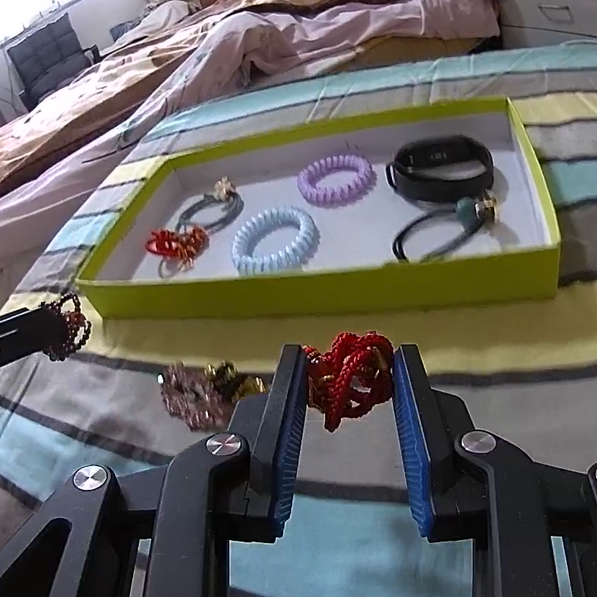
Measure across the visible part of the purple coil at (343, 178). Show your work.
Physical size ≈ 5.3 cm
Opposite edges: (299, 190), (375, 171)
Size in pixels = √((375 − 299)² + (190 − 171)²) = 78 px
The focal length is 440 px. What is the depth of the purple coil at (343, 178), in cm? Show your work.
Depth = focal length × physical size / size in pixels = 440 × 5.3 / 78 = 29.9 cm
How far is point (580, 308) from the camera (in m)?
0.18
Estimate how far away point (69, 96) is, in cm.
139.3
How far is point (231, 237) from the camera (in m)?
0.29
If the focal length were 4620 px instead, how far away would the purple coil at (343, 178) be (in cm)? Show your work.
Depth = focal length × physical size / size in pixels = 4620 × 5.3 / 78 = 313.9 cm
